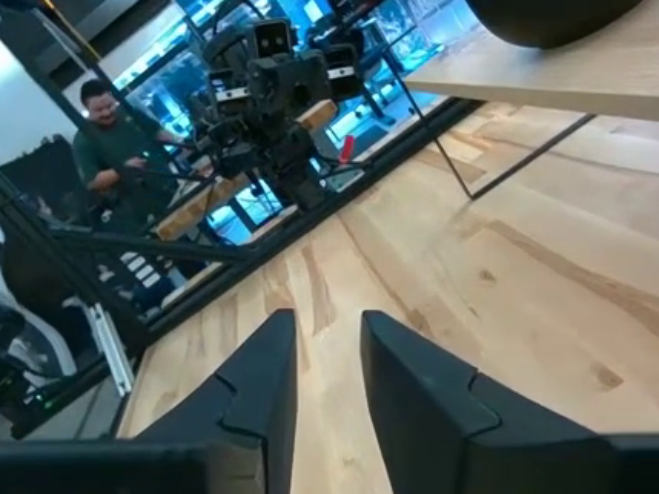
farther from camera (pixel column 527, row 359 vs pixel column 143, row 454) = Pixel column 527, row 359.
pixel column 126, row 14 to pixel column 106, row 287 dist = 430 cm.
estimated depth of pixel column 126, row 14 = 424 cm.
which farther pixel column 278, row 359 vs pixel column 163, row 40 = Pixel column 163, row 40.
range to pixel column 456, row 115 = 77 cm.
